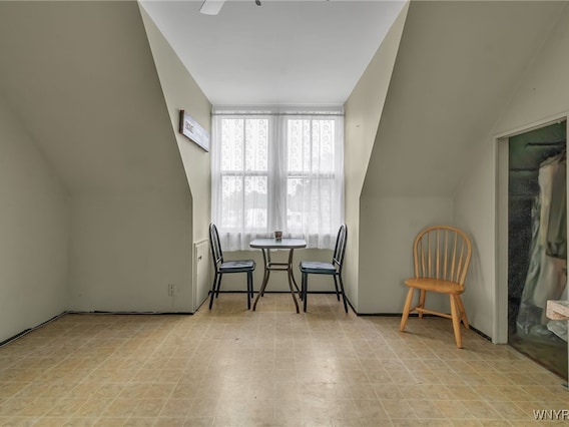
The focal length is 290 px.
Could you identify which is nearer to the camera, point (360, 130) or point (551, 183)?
point (551, 183)

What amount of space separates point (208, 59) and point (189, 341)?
2505 millimetres

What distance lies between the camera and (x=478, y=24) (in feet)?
6.42

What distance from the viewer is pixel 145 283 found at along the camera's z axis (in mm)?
2998

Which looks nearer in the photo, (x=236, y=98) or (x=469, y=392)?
(x=469, y=392)

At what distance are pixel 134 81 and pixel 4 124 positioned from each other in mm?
1092

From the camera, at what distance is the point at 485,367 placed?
6.91ft

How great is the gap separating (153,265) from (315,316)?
5.82ft

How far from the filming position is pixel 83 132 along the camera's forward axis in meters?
2.46

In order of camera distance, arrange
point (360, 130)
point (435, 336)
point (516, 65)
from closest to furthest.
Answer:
point (516, 65) < point (435, 336) < point (360, 130)

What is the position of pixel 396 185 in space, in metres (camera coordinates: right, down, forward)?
(1.13, -0.28, 3.00)

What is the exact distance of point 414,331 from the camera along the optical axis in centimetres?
271

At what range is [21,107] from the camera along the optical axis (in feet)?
7.33

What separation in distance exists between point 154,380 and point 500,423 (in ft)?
6.49

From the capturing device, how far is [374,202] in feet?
10.1

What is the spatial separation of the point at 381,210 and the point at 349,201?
50cm

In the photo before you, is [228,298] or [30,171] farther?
[228,298]

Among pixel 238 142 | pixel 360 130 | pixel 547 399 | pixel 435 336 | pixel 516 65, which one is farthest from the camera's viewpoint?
pixel 238 142

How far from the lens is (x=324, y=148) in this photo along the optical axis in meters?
3.73

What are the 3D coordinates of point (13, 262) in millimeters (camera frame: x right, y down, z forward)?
(-2261, 404, 2315)

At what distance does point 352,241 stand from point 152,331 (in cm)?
224

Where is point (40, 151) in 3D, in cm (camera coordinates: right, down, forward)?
(-224, -57, 256)

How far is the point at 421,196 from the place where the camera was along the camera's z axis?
10.0ft
